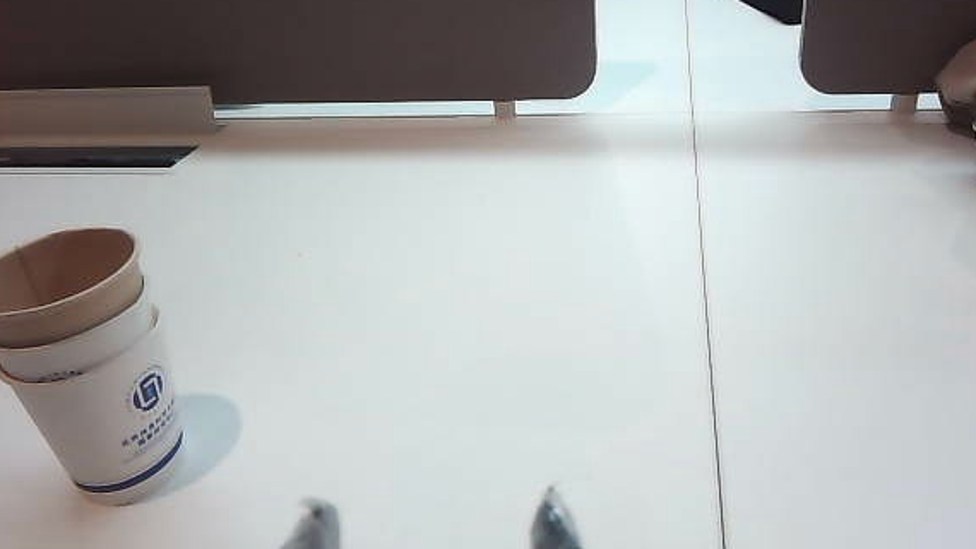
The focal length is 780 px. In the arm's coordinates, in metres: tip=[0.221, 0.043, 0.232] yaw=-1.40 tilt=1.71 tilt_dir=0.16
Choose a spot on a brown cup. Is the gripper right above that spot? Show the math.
Brown cup: at (2, 296)
Going straight down, the gripper lands: below the picture
Offset right in the picture ≈ -0.247 m
Offset up in the picture ≈ 0.246 m
Picture right, in the arm's axes = (cos(yaw), sin(yaw)) = (cos(-1.40), sin(-1.40)) = (0.170, -0.985)
Picture up, in the arm's axes = (-sin(yaw), cos(yaw)) = (0.985, 0.170)
Move = offset right × picture right + offset up × picture up = -0.247 × (0.170, -0.985) + 0.246 × (0.985, 0.170) = (0.200, 0.285) m
Goal = tip + move = (0.221, 0.043) + (0.200, 0.285) = (0.421, 0.328) m
Length of the move = √(0.200² + 0.285²) = 0.348 m
Lined up (within 0.02 m)? 0.348 ≥ 0.02, so no
